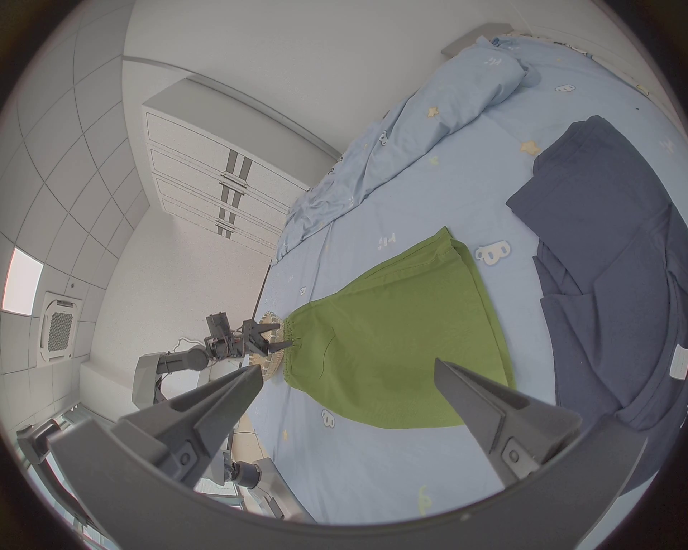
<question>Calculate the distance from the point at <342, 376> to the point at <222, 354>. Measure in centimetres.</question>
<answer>32.9 centimetres</answer>
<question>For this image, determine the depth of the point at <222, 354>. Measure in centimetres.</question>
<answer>40.6 centimetres</answer>
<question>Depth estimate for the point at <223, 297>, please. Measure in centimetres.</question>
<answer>293.1 centimetres</answer>
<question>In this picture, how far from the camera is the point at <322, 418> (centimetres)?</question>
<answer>34.7 centimetres</answer>
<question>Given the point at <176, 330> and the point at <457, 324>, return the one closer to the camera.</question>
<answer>the point at <457, 324></answer>
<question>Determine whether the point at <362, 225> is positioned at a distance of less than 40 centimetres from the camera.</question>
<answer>no</answer>
